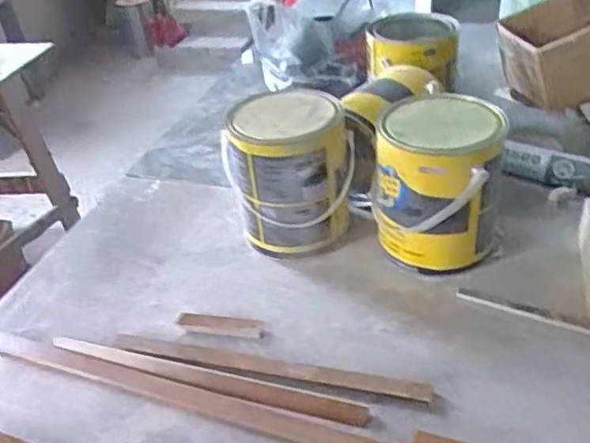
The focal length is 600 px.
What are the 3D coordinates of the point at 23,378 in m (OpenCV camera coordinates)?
(-0.300, 0.173, 0.664)

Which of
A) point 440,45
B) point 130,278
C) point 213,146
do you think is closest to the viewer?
point 130,278

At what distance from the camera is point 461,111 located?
0.693 metres

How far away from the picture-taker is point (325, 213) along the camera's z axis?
722 millimetres

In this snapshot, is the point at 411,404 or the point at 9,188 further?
the point at 9,188

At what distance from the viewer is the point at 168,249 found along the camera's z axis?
82.2 cm

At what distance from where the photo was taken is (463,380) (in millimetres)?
594

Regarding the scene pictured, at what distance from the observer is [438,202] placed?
0.648 metres

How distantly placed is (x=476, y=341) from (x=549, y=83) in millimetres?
469

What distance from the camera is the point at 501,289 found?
2.238ft

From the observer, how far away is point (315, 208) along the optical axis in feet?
2.369

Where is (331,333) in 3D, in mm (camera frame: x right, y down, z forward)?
(40, 122, 657)

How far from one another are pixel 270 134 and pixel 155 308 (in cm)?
25.0

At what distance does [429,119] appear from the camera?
69.9 cm

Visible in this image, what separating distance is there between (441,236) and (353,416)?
8.98 inches

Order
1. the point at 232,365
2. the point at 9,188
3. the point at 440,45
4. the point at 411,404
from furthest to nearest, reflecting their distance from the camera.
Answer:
1. the point at 9,188
2. the point at 440,45
3. the point at 232,365
4. the point at 411,404

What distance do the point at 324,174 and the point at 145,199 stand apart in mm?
361

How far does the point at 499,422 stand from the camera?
54.5 cm

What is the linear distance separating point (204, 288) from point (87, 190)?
214.2 cm

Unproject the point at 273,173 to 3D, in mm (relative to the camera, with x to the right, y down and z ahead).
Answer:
(-25, -56, 701)

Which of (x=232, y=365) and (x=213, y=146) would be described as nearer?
(x=232, y=365)

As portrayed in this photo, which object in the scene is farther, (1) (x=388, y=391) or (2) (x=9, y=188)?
(2) (x=9, y=188)

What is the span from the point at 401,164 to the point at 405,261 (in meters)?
0.132
